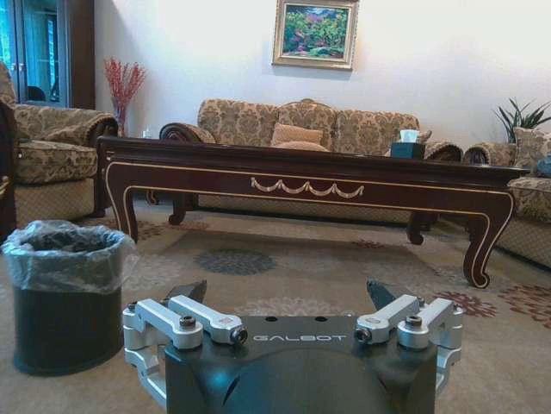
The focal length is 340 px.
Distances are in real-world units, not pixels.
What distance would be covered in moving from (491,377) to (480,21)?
11.775 feet

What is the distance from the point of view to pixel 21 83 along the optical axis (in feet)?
10.212

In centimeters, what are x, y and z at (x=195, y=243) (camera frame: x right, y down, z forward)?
(-39.5, 17.9, 178.0)

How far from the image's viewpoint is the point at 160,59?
134.04 inches

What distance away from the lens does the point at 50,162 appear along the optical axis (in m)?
1.579

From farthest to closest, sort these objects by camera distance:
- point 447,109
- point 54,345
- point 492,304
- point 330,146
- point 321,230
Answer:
point 447,109
point 330,146
point 321,230
point 492,304
point 54,345

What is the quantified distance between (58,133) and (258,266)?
146.0 centimetres

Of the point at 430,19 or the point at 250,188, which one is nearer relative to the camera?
the point at 250,188

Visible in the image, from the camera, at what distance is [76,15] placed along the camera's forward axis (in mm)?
3090

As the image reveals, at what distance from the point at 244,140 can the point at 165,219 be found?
1.130m

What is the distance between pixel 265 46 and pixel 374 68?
1.099 meters

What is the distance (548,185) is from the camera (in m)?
1.655

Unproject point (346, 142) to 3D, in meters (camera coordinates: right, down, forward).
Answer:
(0.696, -0.615, 3.108)

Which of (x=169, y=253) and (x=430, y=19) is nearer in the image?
(x=169, y=253)

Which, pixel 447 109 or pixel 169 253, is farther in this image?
pixel 447 109

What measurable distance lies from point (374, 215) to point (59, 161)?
2066 mm

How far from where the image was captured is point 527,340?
1005 millimetres

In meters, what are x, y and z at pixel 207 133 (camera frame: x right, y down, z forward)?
(-0.574, -0.686, 3.035)

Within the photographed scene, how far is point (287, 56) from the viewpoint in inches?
131.68

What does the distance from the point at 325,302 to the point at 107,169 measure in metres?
1.010

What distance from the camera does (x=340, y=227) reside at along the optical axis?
8.111ft

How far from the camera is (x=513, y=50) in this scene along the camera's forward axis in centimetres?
323.5

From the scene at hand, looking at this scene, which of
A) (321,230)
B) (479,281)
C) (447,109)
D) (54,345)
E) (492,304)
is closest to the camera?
(54,345)
